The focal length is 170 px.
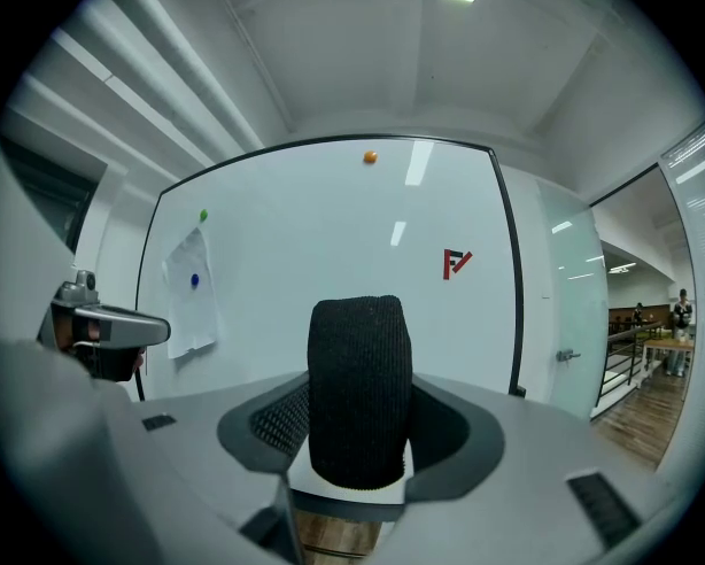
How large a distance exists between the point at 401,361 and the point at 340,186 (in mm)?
359

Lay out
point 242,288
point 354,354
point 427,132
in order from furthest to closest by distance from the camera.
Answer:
point 427,132
point 242,288
point 354,354

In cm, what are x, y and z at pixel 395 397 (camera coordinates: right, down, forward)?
(2.2, 6.0, 7.9)

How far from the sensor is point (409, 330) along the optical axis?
0.28m

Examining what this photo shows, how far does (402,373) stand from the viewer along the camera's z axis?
0.08m

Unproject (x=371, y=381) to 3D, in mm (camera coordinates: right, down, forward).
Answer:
(10, 51, 81)

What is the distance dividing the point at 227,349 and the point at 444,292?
460 mm

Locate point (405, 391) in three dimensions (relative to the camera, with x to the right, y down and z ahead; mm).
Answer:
(28, 57, 80)

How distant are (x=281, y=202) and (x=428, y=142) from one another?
1.237ft

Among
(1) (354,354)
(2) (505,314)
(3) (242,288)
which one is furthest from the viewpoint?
(3) (242,288)

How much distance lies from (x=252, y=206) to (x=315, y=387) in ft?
1.41

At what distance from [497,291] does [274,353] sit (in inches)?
17.46

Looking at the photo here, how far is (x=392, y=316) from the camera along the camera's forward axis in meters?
0.10

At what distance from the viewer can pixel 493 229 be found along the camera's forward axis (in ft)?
0.94

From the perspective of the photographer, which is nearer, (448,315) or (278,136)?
(448,315)

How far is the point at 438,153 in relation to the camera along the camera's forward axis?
32.6cm

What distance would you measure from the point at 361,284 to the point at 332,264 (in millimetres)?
65

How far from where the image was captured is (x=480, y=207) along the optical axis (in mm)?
296

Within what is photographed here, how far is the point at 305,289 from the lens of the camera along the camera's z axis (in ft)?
1.04

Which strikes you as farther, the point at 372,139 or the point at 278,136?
the point at 278,136

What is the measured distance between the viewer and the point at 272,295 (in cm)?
32.5

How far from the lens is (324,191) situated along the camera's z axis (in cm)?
34.5

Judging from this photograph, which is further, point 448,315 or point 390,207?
point 390,207
